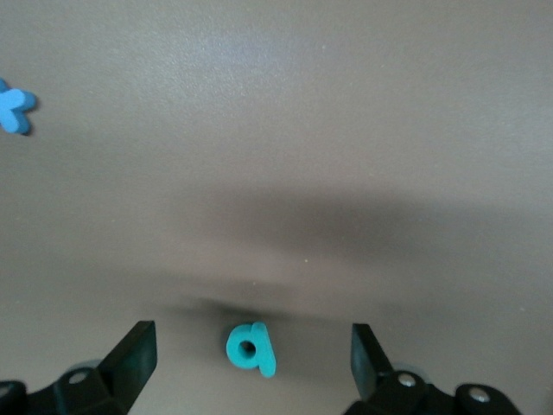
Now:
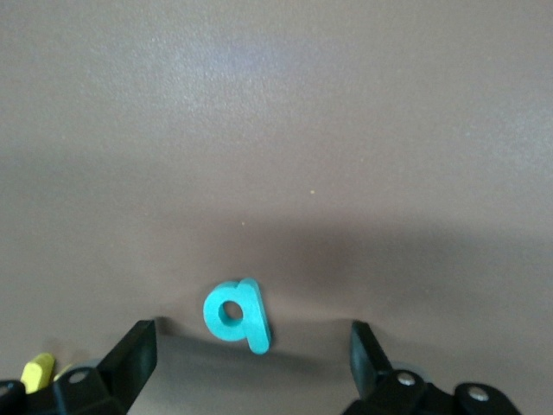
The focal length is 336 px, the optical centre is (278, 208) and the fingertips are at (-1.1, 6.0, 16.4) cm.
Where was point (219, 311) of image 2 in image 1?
[238, 348]
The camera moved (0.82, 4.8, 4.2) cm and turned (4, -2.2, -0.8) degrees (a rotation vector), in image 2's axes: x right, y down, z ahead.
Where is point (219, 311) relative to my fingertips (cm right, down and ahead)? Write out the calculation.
Same point in image 1: (238, 348)
Lens distortion: small
Without the rotation = (238, 348) rotated by (-4, 2.2, 0.8) degrees = (248, 375)
Parallax in y = 375 - 311 = 64 px
Pixels from centre = 375 - 208 = 167 px
Depth = (focal length * move down - pixels from centre * move ahead) / parallax = (336 * 4.8 - 167 * 4.2) / 64 = (1612.8 - 701.4) / 64 = 911.4 / 64 = 14.2 cm
Right of the camera = (x - centre x) * depth / focal length = (219 - 278) * 14.2 / 336 = -2.5 cm
Down from the camera = (y - centre y) * depth / focal length = (311 - 208) * 14.2 / 336 = 4.4 cm
From the fingertips = (right, down, depth) - fingertips = (-2.5, 4.4, 14.2) - (-1.1, 6.0, 16.4) = (-1.4, -1.6, -2.2) cm
Between the fingers? no
